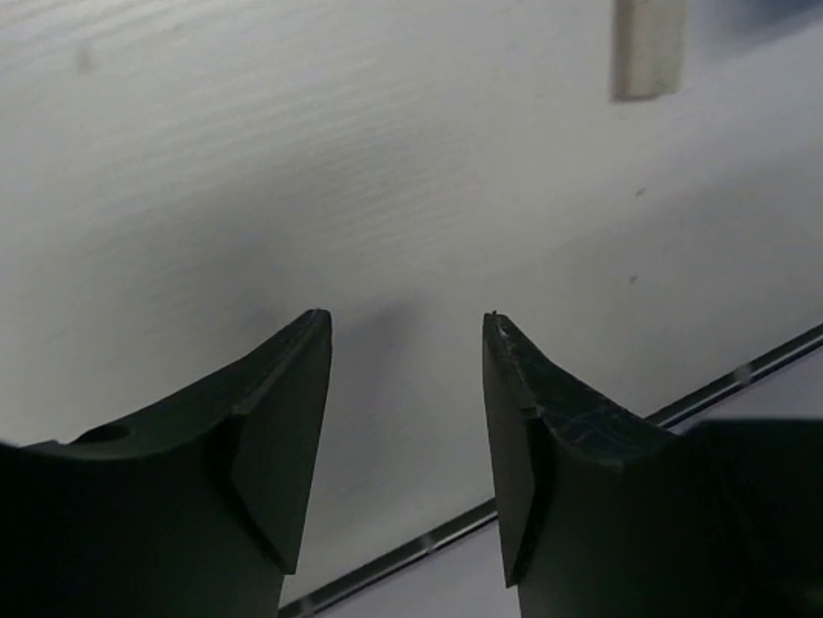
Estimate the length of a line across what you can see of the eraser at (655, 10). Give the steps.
Actual size ≈ 2.4 cm
Edge pixels: (614, 9), (687, 11)
Size in pixels = sqrt((687 - 614)^2 + (11 - 9)^2) = 73 px
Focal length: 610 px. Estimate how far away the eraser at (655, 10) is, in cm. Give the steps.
Depth = focal length * actual size / size in pixels = 610 * 2.4 / 73 = 20.1 cm
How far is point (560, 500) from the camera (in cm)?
6.5
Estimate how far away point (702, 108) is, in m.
0.227
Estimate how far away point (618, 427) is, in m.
0.078
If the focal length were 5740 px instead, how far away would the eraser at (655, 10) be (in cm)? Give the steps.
Depth = focal length * actual size / size in pixels = 5740 * 2.4 / 73 = 188.7 cm
